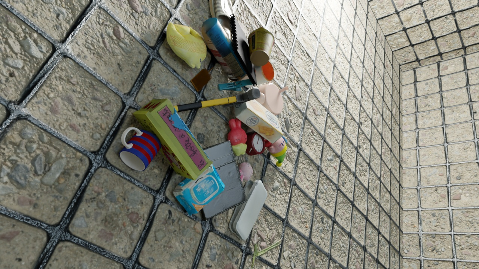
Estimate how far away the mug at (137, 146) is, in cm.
85.6
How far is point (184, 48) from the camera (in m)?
1.048
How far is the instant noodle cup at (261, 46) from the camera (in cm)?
123.8
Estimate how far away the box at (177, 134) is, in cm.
91.6
